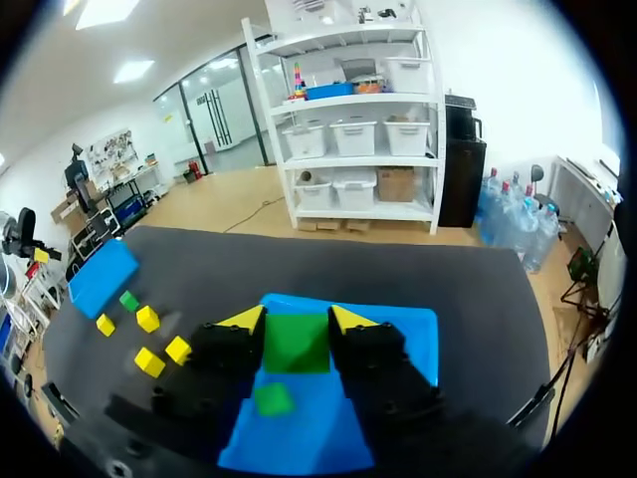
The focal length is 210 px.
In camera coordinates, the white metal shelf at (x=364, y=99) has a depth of 1031 mm.
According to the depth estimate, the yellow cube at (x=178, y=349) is 203 mm from the camera.
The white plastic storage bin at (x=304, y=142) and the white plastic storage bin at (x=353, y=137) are 348 mm apart.
